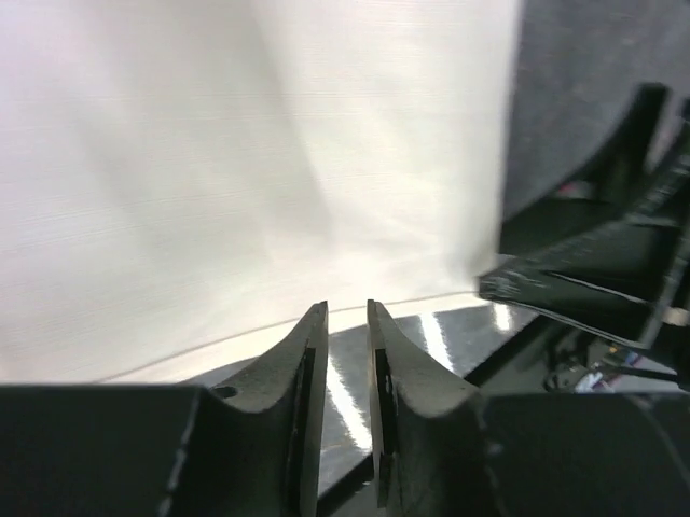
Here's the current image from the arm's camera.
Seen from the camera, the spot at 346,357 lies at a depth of 24 cm.
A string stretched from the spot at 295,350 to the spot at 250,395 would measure 3 cm.
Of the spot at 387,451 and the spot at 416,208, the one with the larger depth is the spot at 416,208.
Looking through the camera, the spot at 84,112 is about 14 cm away.
